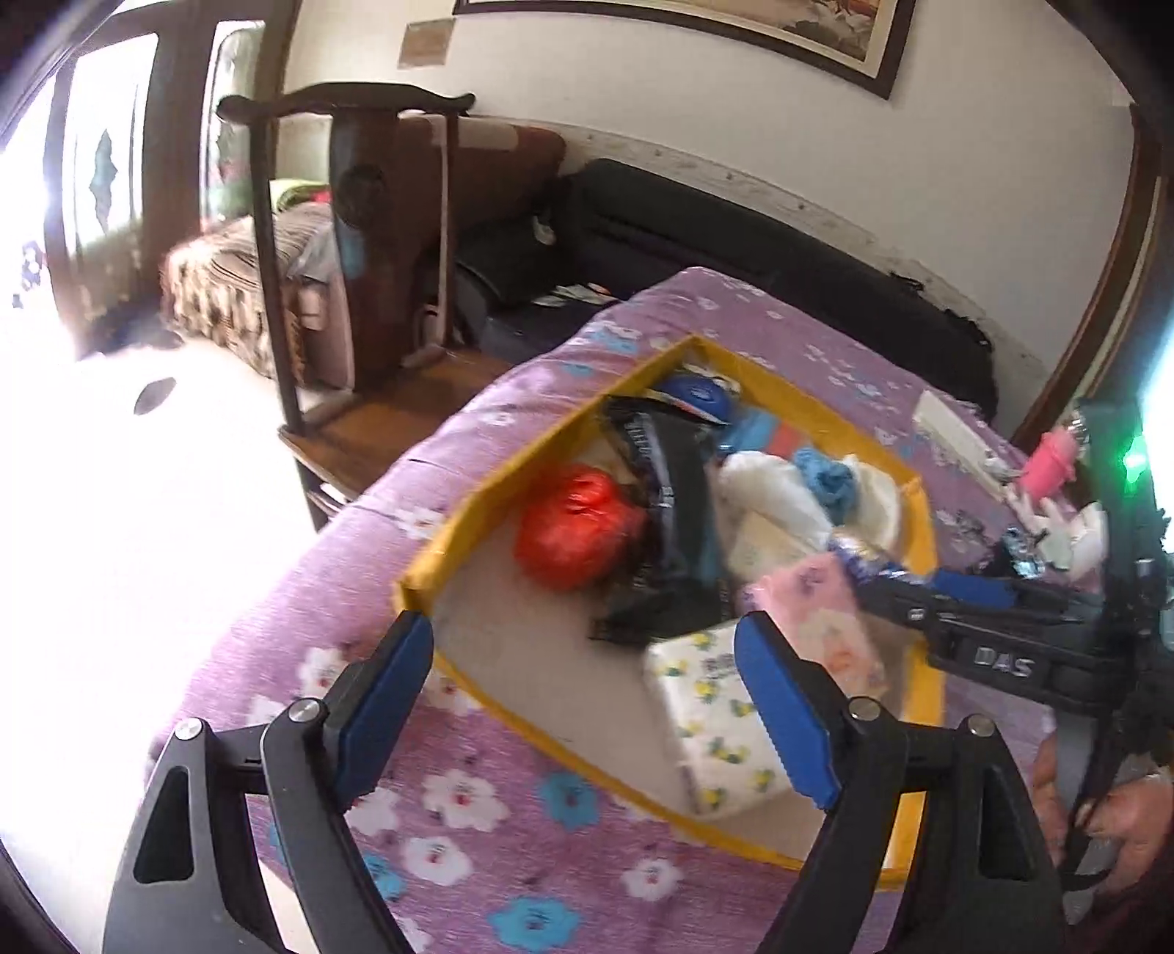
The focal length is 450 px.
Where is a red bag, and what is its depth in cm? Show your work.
Pixel: (577, 525)
Edge pixels: (529, 576), (616, 483)
Apparent span = √((616 - 529)² + (576 - 483)²) = 127 px
Real span ≈ 5.6 cm
Distance from the camera = focal length · real span / apparent span = 450 · 5.6 / 127 = 19.8 cm
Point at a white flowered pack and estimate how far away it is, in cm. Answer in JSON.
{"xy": [705, 727], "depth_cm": 14.3}
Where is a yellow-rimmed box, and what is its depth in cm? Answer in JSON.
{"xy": [514, 470], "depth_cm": 18.9}
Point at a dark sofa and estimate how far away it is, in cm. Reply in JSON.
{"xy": [734, 243], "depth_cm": 135.2}
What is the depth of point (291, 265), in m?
1.090
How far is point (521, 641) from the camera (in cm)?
17.5
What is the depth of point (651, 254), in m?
1.439
